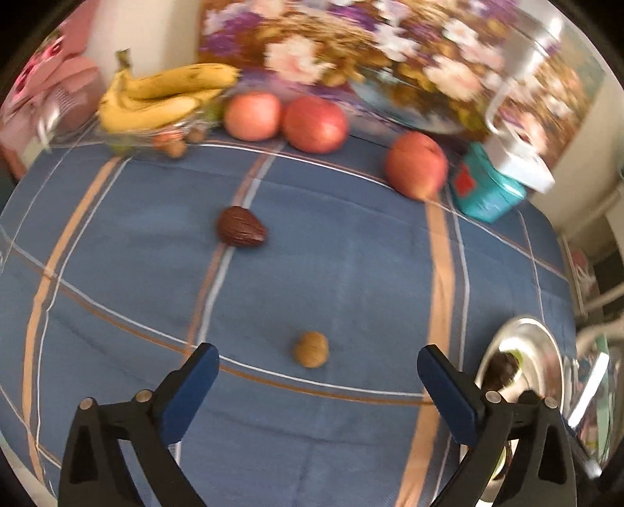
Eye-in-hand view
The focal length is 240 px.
How much distance separates the camera from the surface at (x=270, y=362)?
Answer: roughly 0.167 metres
How much distance separates the camera from the surface at (x=465, y=174)?
Answer: roughly 0.253 metres
How much distance separates the camera from the surface at (x=359, y=309)?
Answer: roughly 0.193 metres
How much distance separates the camera from the surface at (x=202, y=91)?
Answer: roughly 0.199 metres
How much distance separates the camera from the surface at (x=339, y=78)?
Answer: roughly 0.224 metres
How much distance separates the camera from the surface at (x=280, y=429)?
Answer: roughly 0.148 metres
Depth estimate for the surface at (x=239, y=399), please.
Answer: roughly 0.152 metres
